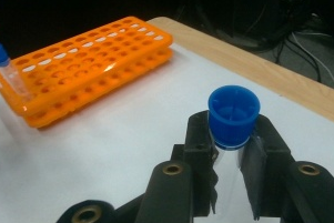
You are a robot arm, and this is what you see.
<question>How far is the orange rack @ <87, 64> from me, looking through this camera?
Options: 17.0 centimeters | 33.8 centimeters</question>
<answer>33.8 centimeters</answer>
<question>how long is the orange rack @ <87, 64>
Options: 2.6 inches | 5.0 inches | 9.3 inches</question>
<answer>9.3 inches</answer>
